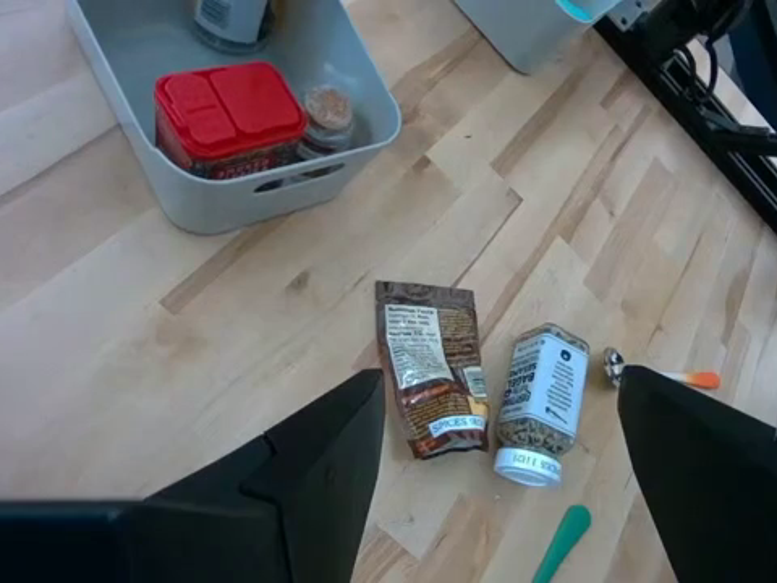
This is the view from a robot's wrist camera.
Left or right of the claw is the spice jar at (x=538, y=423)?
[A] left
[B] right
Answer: [B] right
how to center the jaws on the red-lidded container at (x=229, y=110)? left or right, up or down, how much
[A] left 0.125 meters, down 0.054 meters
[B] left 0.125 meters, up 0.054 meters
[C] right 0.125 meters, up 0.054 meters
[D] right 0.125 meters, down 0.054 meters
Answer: [B] left 0.125 meters, up 0.054 meters
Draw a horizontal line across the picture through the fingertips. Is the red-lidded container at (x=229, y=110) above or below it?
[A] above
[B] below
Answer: [A] above
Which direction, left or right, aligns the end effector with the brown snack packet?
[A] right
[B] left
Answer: [B] left
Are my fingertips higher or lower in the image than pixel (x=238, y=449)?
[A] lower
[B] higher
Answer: [B] higher
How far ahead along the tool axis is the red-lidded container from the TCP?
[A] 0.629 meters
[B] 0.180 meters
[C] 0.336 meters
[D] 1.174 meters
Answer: [B] 0.180 meters
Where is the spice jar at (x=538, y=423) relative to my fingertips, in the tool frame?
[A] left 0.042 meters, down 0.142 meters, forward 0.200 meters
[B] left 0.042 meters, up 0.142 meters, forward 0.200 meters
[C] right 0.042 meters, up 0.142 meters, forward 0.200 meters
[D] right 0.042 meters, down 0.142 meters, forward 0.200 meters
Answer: [D] right 0.042 meters, down 0.142 meters, forward 0.200 meters
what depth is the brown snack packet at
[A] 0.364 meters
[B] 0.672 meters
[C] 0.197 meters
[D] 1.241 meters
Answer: [A] 0.364 meters
